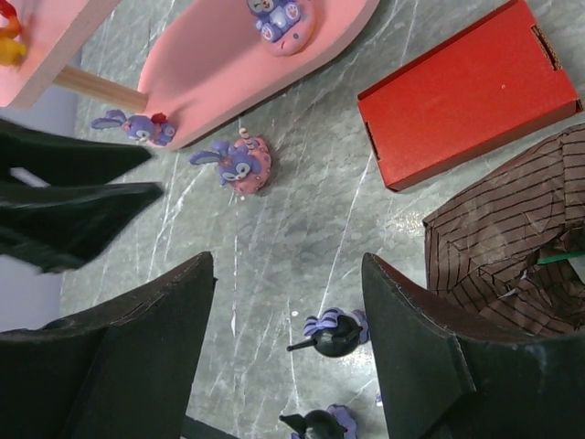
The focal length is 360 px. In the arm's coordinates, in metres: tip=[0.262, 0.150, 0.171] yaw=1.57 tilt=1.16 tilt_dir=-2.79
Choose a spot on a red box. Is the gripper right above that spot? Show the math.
Red box: pixel (490, 86)
Spot straight below the gripper: (428, 267)
Offset right in the image ~ 0.058 m
Offset up in the image ~ 0.118 m
Image right, in the arm's axes = (cos(yaw), sin(yaw)) = (cos(1.57), sin(1.57)) = (0.001, 1.000)
Image up, in the arm's axes = (-sin(yaw), cos(yaw)) = (-1.000, 0.001)
Move = offset right * image right + offset up * image up = 0.058 * (0.001, 1.000) + 0.118 * (-1.000, 0.001) = (-0.118, 0.058) m
Target = tip + move = (0.262, 0.150) + (-0.118, 0.058) = (0.144, 0.208) m
Length of the move = sqrt((-0.118)**2 + 0.058**2) = 0.131 m
Lined up (within 0.02 m)? 0.131 >= 0.02, so no
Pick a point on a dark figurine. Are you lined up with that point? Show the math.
Dark figurine: pixel (338, 333)
Spot straight below the gripper: (428, 267)
Offset right in the image ~ -0.049 m
Offset up in the image ~ -0.046 m
Image right, in the arm's axes = (cos(yaw), sin(yaw)) = (cos(1.57), sin(1.57)) = (0.001, 1.000)
Image up, in the arm's axes = (-sin(yaw), cos(yaw)) = (-1.000, 0.001)
Move = offset right * image right + offset up * image up = -0.049 * (0.001, 1.000) + (-0.046) * (-1.000, 0.001) = (0.046, -0.049) m
Target = tip + move = (0.262, 0.150) + (0.046, -0.049) = (0.308, 0.101) m
Length of the move = sqrt(0.046**2 + (-0.049)**2) = 0.067 m
Lined up (within 0.02 m)? 0.067 >= 0.02, so no
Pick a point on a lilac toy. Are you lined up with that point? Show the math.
Lilac toy: pixel (143, 128)
Spot straight below the gripper: (428, 267)
Offset right in the image ~ -0.297 m
Offset up in the image ~ 0.166 m
Image right, in the arm's axes = (cos(yaw), sin(yaw)) = (cos(1.57), sin(1.57)) = (0.001, 1.000)
Image up, in the arm's axes = (-sin(yaw), cos(yaw)) = (-1.000, 0.001)
Move = offset right * image right + offset up * image up = -0.297 * (0.001, 1.000) + 0.166 * (-1.000, 0.001) = (-0.166, -0.297) m
Target = tip + move = (0.262, 0.150) + (-0.166, -0.297) = (0.096, -0.147) m
Length of the move = sqrt((-0.166)**2 + (-0.297)**2) = 0.340 m
Lined up (within 0.02 m)? 0.340 >= 0.02, so no
